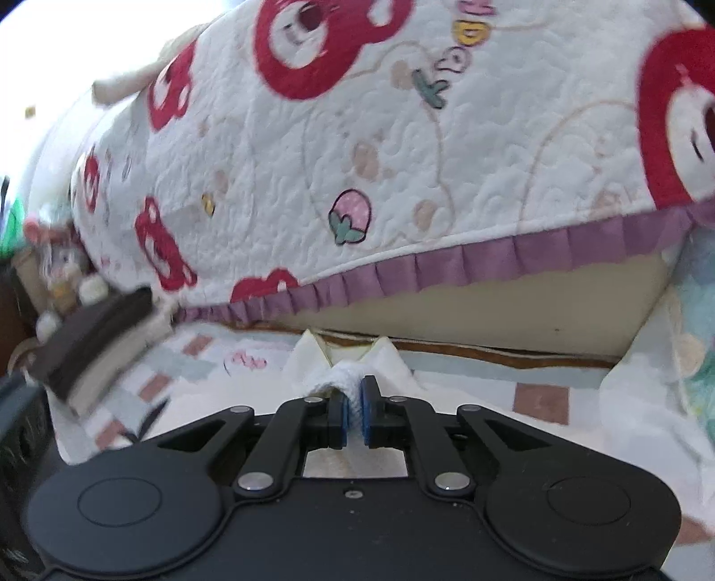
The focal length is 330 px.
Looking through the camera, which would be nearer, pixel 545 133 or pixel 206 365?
pixel 545 133

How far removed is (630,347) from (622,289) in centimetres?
7.1

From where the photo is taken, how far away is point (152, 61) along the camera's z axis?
0.47 meters

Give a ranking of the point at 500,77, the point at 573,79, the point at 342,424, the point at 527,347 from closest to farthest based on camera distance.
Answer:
the point at 342,424 < the point at 573,79 < the point at 500,77 < the point at 527,347

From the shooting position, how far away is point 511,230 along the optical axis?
30.9cm

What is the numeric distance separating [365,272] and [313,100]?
233 millimetres

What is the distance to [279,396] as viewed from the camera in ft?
1.36

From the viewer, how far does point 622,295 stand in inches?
11.82

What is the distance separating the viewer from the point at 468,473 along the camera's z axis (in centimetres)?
5.8

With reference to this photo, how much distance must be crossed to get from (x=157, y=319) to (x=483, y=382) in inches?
26.84

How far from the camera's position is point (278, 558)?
0.126ft

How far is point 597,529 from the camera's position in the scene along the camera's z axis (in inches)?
1.40

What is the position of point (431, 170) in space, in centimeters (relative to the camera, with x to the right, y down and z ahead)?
(8.3, -14.9, 33.0)

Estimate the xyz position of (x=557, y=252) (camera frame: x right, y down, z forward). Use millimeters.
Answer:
(211, -59, 297)

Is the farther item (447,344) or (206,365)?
(206,365)

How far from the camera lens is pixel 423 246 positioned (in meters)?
0.38

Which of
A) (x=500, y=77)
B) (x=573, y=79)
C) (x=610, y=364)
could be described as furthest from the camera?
(x=610, y=364)

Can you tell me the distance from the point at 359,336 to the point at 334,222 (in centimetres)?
17.4

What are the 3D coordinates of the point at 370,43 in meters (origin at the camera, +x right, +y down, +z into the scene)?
(0.018, -0.289, 0.279)

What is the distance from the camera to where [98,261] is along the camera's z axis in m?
0.84

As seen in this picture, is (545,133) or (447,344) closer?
(545,133)

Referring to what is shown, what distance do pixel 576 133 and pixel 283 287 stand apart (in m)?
0.46

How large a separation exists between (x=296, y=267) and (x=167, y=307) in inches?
16.29
